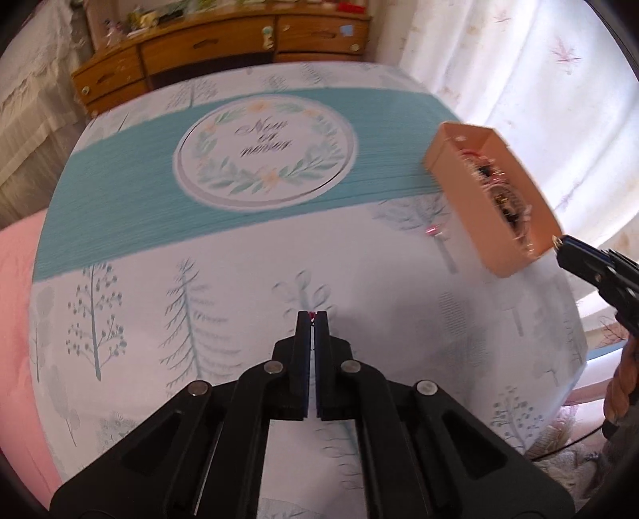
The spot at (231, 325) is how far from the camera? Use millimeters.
159 mm
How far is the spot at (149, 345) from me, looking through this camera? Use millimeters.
143 mm
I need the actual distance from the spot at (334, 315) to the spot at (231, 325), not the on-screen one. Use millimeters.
73 mm
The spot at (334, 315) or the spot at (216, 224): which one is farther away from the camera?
The spot at (216, 224)
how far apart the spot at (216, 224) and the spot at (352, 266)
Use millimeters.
116 mm
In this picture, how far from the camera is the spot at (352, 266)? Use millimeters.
186 mm
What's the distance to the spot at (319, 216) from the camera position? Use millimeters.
205 mm
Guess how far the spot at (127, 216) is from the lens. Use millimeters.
191 mm
